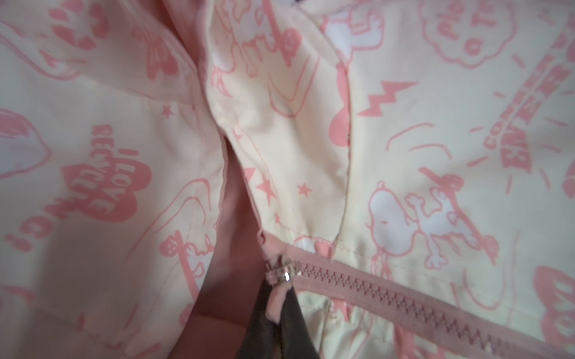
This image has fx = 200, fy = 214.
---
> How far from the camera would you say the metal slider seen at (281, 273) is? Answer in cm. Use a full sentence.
Relative to the camera, the metal slider seen at (281, 273) sits at a depth of 8.9 centimeters.
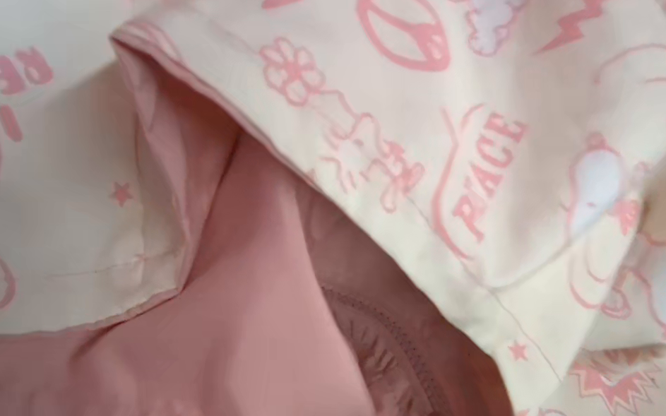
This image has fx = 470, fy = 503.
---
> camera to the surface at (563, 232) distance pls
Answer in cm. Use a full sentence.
From where the picture was taken, the surface at (563, 232) is about 11.8 centimeters away.
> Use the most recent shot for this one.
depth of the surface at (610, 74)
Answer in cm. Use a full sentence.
The distance between the camera and the surface at (610, 74) comes out to 12.3 centimeters.
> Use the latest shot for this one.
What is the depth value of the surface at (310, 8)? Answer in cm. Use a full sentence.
The camera sees the surface at (310, 8) at a depth of 12.8 centimeters.
